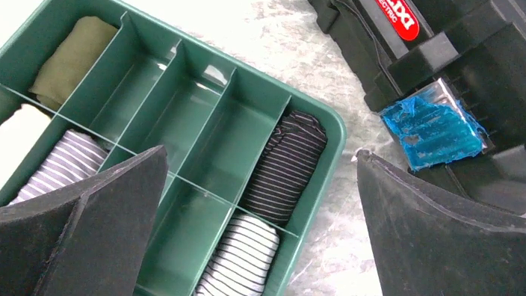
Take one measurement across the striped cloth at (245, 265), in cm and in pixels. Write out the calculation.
Real span: about 5.0 cm
Edges: (215, 251), (266, 275)
Span in the image = sqrt((266 - 215)^2 + (275 - 251)^2) = 56 px
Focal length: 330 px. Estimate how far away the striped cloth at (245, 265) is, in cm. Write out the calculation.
Depth = focal length * real span / span in the image = 330 * 5.0 / 56 = 29.5 cm
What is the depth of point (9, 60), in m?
0.28
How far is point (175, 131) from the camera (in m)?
0.36
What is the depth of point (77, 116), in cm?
31.5
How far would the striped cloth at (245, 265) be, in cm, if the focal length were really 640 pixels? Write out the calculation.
Depth = focal length * real span / span in the image = 640 * 5.0 / 56 = 57.1 cm
